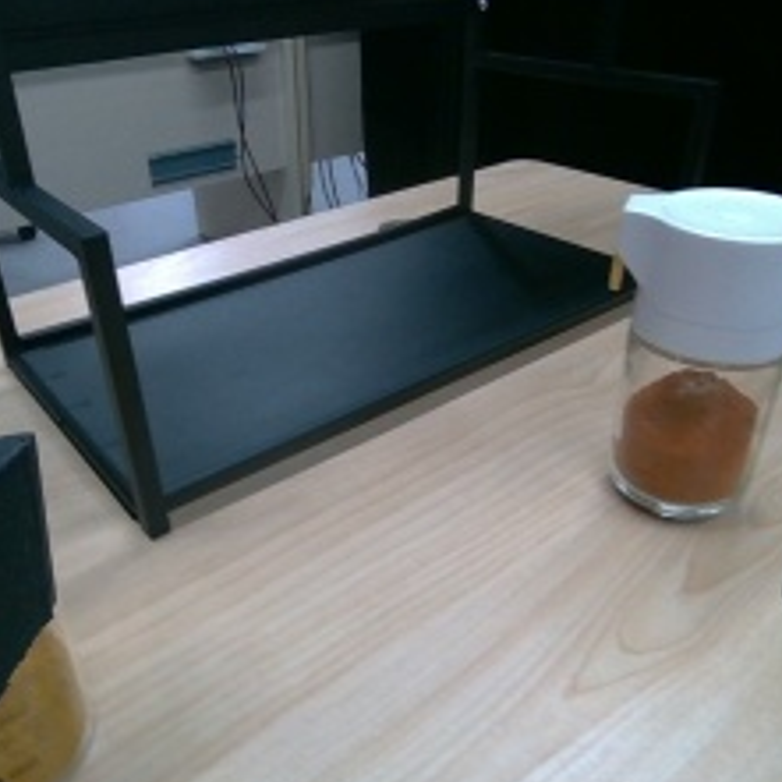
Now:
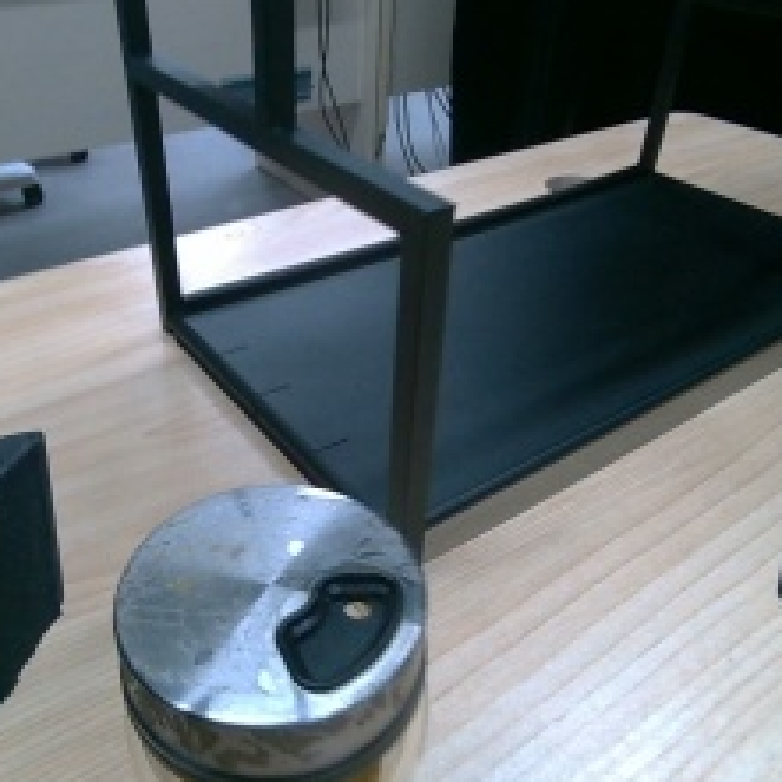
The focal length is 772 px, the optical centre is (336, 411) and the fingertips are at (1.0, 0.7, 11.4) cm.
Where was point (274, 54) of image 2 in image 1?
[7, 133]
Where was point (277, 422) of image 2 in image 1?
[78, 430]
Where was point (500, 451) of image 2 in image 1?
[252, 439]
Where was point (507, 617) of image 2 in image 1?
[231, 564]
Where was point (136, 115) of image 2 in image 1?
out of view
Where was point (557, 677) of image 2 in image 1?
[257, 603]
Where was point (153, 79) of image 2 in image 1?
out of view
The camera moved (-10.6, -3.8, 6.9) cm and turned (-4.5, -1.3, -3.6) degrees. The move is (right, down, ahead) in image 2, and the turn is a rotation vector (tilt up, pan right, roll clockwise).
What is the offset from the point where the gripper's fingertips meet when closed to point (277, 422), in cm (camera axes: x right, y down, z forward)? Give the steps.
Match in image 1: (78, 430)
Lens distortion: small
Corrected for the turn = (78, 430) rotated by (4.5, 1.3, 3.6) degrees = (98, 354)
Parallax in x = 98 - 277 = -179 px
Pixels from centre = 98 - 336 = -238 px
Depth = (focal length · move right - pixels from centre · move ahead) / parallax = (772 · (-10.6) - (-238) · 6.9) / (-179) = (-8183.2 - (-1642.2)) / (-179) = -6541 / (-179) = 36.5 cm
Right of the camera = (x - centre x) · depth / focal length = (277 - 336) · 36.5 / 772 = -2.8 cm
Down from the camera = (y - centre y) · depth / focal length = (422 - 411) · 36.5 / 772 = 0.5 cm
Offset = (right, down, depth) - fingertips = (-2.8, 0.5, 36.5) - (1.0, 0.7, 11.4) = (-3.8, -0.2, 25.1) cm
Between the fingers? no
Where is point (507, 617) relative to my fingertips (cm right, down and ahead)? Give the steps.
Match in image 1: (231, 564)
Lens distortion: small
Corrected for the turn = (231, 564) rotated by (4.5, 1.3, 3.6) degrees = (243, 495)
Parallax in x = 243 - 507 = -264 px
Pixels from centre = 243 - 336 = -93 px
Depth = (focal length · move right - pixels from centre · move ahead) / parallax = (772 · (-10.6) - (-93) · 6.9) / (-264) = (-8183.2 - (-641.7)) / (-264) = -7541.5 / (-264) = 28.6 cm
Right of the camera = (x - centre x) · depth / focal length = (507 - 336) · 28.6 / 772 = 6.3 cm
Down from the camera = (y - centre y) · depth / focal length = (617 - 411) · 28.6 / 772 = 7.6 cm
Offset = (right, down, depth) - fingertips = (6.3, 7.6, 28.6) - (1.0, 0.7, 11.4) = (5.3, 6.9, 17.2) cm
Between the fingers? no
